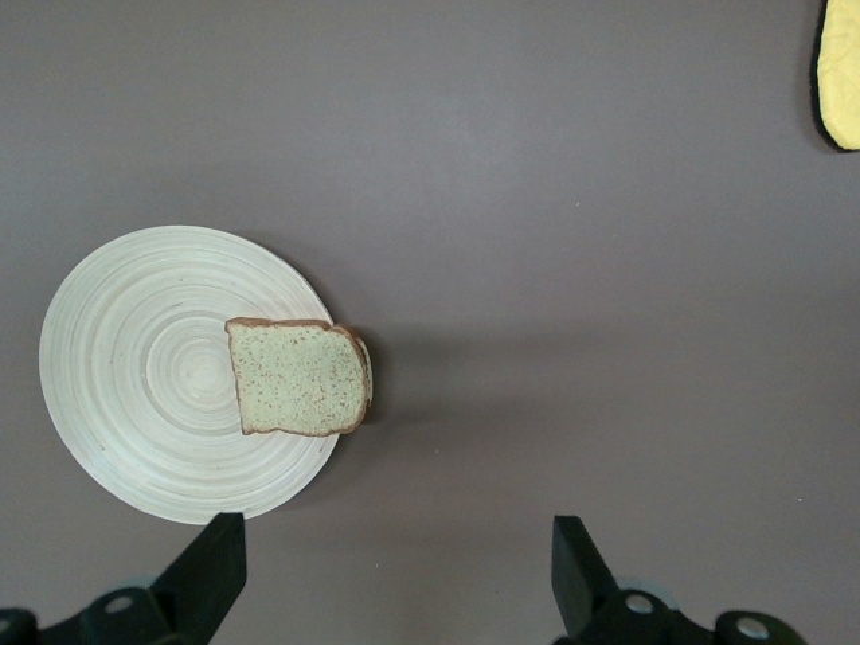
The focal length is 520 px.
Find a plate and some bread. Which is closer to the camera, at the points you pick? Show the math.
Plate: pixel (139, 386), depth ≈ 53.4 cm
Bread: pixel (303, 370), depth ≈ 48.2 cm
Comparison: 48.2 < 53.4
Closer: bread
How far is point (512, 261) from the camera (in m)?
0.507
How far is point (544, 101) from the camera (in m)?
0.478
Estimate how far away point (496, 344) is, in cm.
52.4
